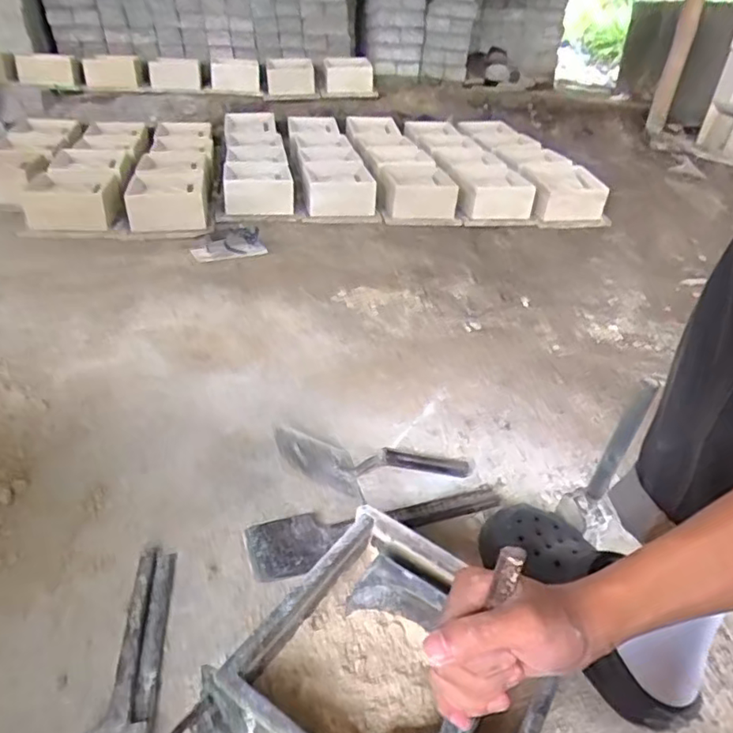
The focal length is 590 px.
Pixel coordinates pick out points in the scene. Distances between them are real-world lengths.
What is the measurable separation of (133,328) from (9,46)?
60.77 inches

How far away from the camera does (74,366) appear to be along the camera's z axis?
39.45 inches

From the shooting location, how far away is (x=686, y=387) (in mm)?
566

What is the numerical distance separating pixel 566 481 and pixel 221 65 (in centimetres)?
208.9

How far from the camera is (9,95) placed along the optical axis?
6.042 ft

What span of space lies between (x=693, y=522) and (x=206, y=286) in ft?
3.77

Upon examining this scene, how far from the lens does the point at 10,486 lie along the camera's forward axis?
762mm

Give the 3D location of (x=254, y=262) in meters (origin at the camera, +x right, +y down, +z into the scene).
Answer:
(-0.274, -0.255, 1.438)

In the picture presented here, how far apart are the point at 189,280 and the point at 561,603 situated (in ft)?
3.85

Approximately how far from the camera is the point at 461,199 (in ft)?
6.40

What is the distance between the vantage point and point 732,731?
0.59 m

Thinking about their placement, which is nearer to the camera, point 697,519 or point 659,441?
point 697,519

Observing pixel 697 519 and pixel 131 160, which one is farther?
pixel 131 160

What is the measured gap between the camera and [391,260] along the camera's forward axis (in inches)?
62.24

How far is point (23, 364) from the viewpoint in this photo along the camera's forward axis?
0.99m

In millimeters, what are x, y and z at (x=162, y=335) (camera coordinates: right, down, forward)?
(-392, -60, 1125)

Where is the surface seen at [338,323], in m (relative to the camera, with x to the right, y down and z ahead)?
(-0.058, -0.089, 1.204)

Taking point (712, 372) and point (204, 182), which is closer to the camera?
point (712, 372)

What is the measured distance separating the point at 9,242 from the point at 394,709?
4.551 ft

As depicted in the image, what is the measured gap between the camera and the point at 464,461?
0.87m

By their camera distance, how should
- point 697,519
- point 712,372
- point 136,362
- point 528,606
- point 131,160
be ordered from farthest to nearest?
point 131,160 > point 136,362 > point 712,372 > point 697,519 > point 528,606

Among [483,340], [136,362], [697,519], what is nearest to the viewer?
[697,519]

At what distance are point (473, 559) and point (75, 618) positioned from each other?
18.43 inches
